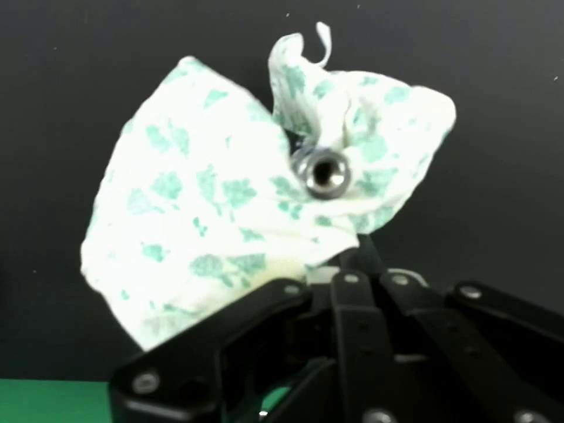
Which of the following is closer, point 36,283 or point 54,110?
point 54,110

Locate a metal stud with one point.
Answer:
[324,173]

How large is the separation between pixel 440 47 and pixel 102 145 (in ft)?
0.810

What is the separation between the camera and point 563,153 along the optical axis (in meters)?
0.338

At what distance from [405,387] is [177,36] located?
0.265 meters

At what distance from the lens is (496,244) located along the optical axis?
0.374 metres

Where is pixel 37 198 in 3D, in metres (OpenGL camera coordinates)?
(-0.187, 0.010, -0.327)

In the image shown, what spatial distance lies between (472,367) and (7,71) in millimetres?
321

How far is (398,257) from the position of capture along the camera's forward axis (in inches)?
14.70

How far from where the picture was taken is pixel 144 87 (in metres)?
0.294

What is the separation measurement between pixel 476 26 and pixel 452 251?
18.0 centimetres

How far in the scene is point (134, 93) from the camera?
29.6 centimetres

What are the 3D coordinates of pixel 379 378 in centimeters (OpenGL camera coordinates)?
(1.8, -3.1, -8.0)

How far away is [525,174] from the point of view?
0.344 m

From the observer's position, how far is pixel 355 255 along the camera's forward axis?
0.481ft

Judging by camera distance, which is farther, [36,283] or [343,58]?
[36,283]

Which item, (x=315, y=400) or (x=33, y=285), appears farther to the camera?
(x=33, y=285)

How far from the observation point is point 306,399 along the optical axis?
8.4 cm
